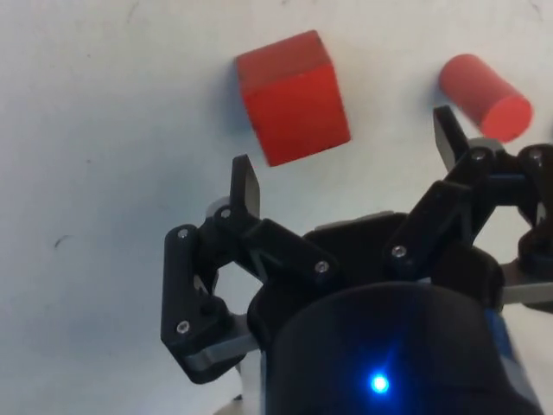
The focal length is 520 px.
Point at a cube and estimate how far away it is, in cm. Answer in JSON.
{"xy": [294, 97], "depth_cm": 26.7}
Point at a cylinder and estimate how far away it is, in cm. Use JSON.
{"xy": [483, 97], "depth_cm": 28.0}
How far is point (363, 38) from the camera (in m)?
0.303
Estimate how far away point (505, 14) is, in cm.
30.3
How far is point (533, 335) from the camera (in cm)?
49.3
